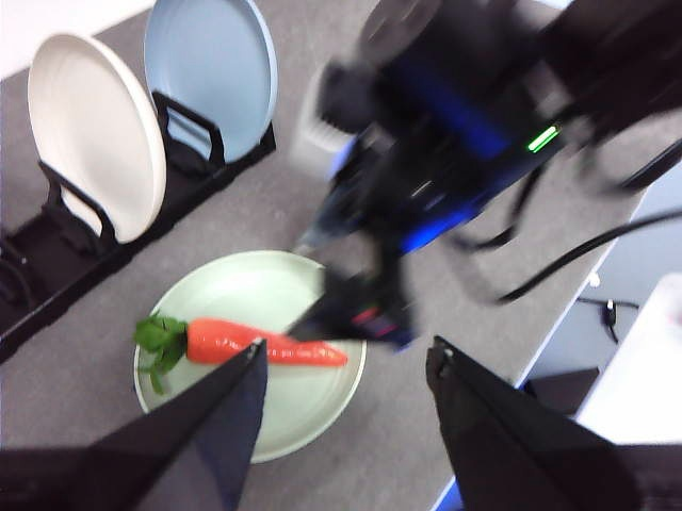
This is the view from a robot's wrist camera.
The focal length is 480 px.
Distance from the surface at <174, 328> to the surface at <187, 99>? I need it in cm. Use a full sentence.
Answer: The segment joining the surface at <187, 99> and the surface at <174, 328> has a length of 29.2 cm.
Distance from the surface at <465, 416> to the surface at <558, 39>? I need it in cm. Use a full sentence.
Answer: The segment joining the surface at <558, 39> and the surface at <465, 416> has a length of 18.7 cm.
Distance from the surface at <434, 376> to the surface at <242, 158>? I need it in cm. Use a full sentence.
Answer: The segment joining the surface at <242, 158> and the surface at <434, 376> has a length of 50.2 cm.
